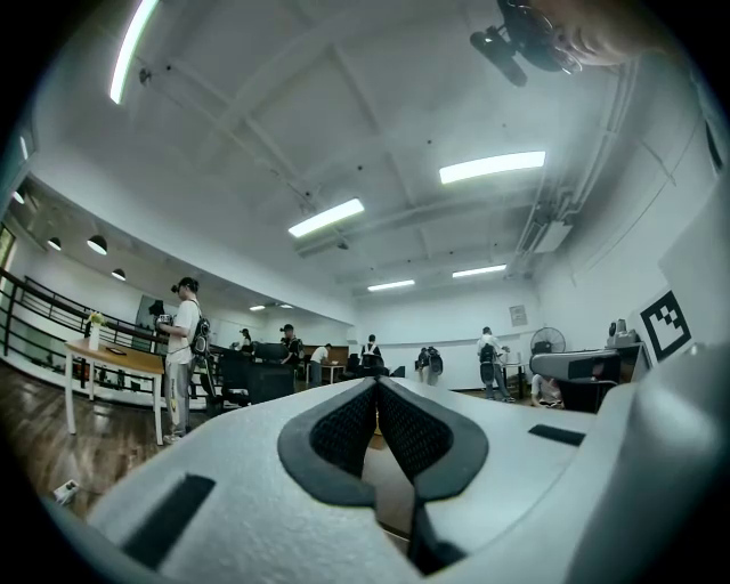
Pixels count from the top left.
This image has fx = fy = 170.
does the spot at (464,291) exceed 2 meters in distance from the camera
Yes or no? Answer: yes
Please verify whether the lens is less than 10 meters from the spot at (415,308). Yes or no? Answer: yes
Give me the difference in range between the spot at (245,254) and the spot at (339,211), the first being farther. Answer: around 0.74 meters
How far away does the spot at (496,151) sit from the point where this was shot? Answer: around 1.73 meters
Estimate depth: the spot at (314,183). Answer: around 2.48 meters
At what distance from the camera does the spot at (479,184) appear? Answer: around 2.27 meters
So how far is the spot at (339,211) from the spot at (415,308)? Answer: around 3.87 meters
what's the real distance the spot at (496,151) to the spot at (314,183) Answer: around 2.84 meters
